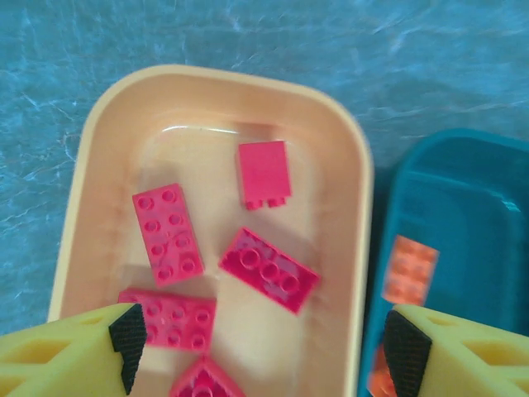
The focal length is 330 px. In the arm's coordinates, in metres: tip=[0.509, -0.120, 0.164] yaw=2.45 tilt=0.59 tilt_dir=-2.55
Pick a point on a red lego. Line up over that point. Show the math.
Red lego: pixel (250, 260)
Going straight down, the gripper lands at: (232, 272)
Error right in the image ~ 0.013 m
Error up in the image ~ 0.008 m
Image right, in the arm's axes = (cos(yaw), sin(yaw)) = (cos(2.45), sin(2.45)) = (-0.770, 0.638)
Image up, in the arm's axes = (-sin(yaw), cos(yaw)) = (-0.638, -0.770)
Move = error right * image right + error up * image up = 0.013 * (-0.770, 0.638) + 0.008 * (-0.638, -0.770) = (-0.015, 0.002) m
New position = tip + move = (0.509, -0.120) + (-0.015, 0.002) = (0.494, -0.118) m
Distance to move = sqrt((-0.015)**2 + 0.002**2) = 0.015 m
Lined up already (within 0.02 m)? 0.015 < 0.02, so yes
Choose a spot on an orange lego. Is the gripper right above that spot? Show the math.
Orange lego: pixel (414, 260)
Going straight down, the gripper lands at: (232, 272)
Error right in the image ~ 0.133 m
Error up in the image ~ 0.005 m
Image right, in the arm's axes = (cos(yaw), sin(yaw)) = (cos(2.45), sin(2.45)) = (-0.770, 0.638)
Image up, in the arm's axes = (-sin(yaw), cos(yaw)) = (-0.638, -0.770)
Move = error right * image right + error up * image up = 0.133 * (-0.770, 0.638) + 0.005 * (-0.638, -0.770) = (-0.106, 0.081) m
New position = tip + move = (0.509, -0.120) + (-0.106, 0.081) = (0.403, -0.039) m
Distance to move = sqrt((-0.106)**2 + 0.081**2) = 0.133 m
Lined up (within 0.02 m)? 0.133 >= 0.02, so no
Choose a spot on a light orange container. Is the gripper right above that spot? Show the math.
Light orange container: pixel (169, 124)
Going straight down, the gripper lands at: (232, 272)
Error right in the image ~ -0.044 m
Error up in the image ~ 0.105 m
Image right, in the arm's axes = (cos(yaw), sin(yaw)) = (cos(2.45), sin(2.45)) = (-0.770, 0.638)
Image up, in the arm's axes = (-sin(yaw), cos(yaw)) = (-0.638, -0.770)
Move = error right * image right + error up * image up = -0.044 * (-0.770, 0.638) + 0.105 * (-0.638, -0.770) = (-0.033, -0.109) m
New position = tip + move = (0.509, -0.120) + (-0.033, -0.109) = (0.476, -0.229) m
Distance to move = sqrt((-0.033)**2 + (-0.109)**2) = 0.114 m
Lined up (within 0.02 m)? 0.114 >= 0.02, so no
